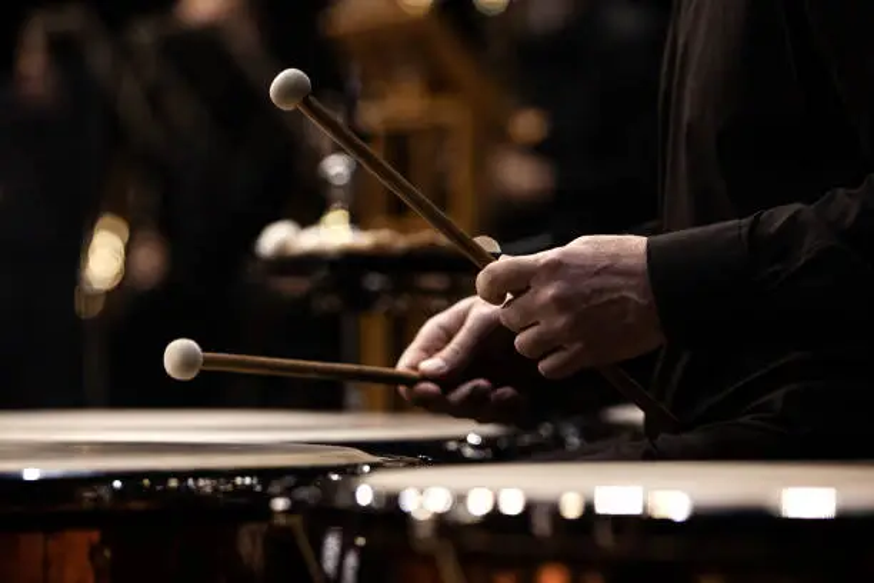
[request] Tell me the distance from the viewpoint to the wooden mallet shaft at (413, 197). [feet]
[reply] 5.5
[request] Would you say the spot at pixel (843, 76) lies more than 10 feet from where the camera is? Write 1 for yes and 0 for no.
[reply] 0
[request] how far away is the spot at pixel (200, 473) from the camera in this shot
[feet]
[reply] 5.0
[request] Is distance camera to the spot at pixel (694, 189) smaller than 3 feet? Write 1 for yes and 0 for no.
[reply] 0
